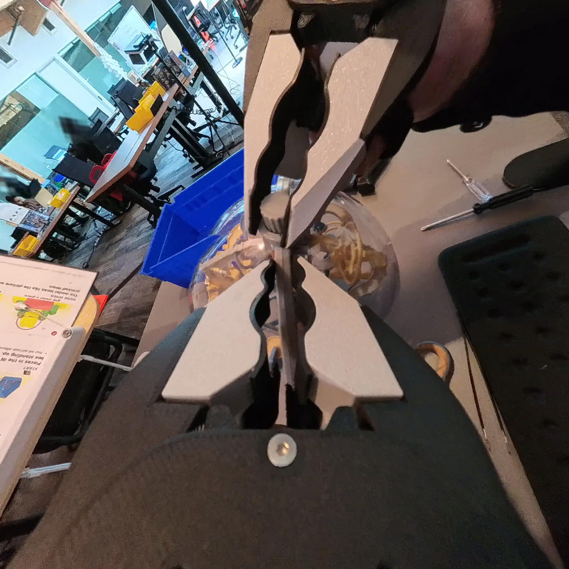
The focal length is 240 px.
Input: what is distance between the thin grey flat strip at (284, 323) and the grey ridged knob at (272, 212)
In millimetres, please. Digits only.
Output: 62
Input: Give me the direct distance from the black mat at (508, 308) to the surface at (12, 76). In millimetres, please. Digits only.
Output: 8187
Input: How far off is the surface at (12, 76) from whoever took this picture, in millimetres? Digits only.
Output: 4667
Input: Which one is less deep in the scene, the grey ridged knob at (272, 212) or the surface at (15, 424)?
Output: grey ridged knob at (272, 212)
Input: Please report the distance between the lens and the black mat at (508, 308). In millimetres, please. Digits only.
Output: 212
Input: Which has the larger depth value, the thin grey flat strip at (284, 323) or the surface at (201, 204)?
Output: surface at (201, 204)
Input: What's the z-distance of the surface at (93, 161) from the camera, in millimetres? Digits only.
Output: 3360
